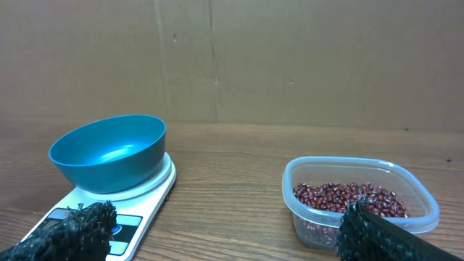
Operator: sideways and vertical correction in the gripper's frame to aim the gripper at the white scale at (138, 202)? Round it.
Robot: You'd move 14 centimetres left and 17 centimetres down.
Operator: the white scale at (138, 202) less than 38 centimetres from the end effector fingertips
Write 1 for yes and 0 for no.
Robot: 1
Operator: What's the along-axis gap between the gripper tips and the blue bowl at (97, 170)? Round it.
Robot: Around 18 centimetres forward.
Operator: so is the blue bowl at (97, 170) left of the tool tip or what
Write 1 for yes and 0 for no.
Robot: 1
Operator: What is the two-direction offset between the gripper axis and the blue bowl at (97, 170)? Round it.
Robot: The gripper should go 17 centimetres left and 10 centimetres down.
